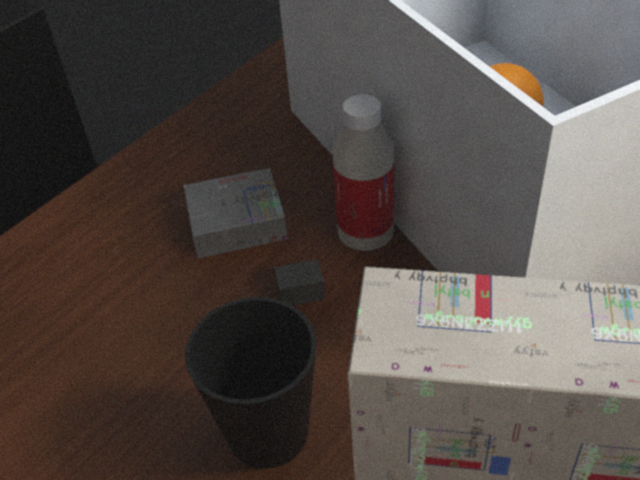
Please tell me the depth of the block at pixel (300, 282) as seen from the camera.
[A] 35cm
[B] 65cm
[B]
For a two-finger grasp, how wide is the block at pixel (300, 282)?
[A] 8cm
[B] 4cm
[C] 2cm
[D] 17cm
[B]
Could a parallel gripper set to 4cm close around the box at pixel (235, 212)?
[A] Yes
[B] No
[B]
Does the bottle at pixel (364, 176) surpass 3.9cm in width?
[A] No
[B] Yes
[B]
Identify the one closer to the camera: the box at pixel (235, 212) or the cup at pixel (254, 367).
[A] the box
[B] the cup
[B]
